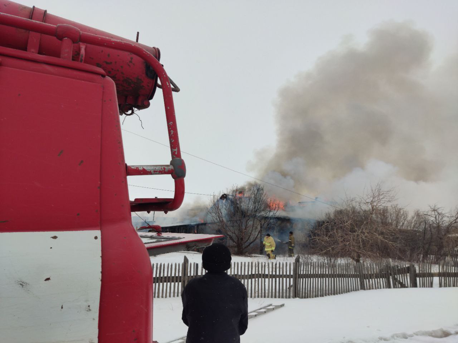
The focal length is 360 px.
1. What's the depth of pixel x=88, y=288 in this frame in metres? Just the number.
1.53
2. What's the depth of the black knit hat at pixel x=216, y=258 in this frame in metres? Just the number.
2.70
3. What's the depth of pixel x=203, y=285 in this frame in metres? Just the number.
2.69
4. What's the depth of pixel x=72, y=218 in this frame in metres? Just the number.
1.61
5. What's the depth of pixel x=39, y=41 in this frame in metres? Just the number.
1.89
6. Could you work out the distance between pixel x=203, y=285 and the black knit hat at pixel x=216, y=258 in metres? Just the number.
0.23
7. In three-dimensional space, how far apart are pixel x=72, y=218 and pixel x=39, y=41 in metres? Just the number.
0.99
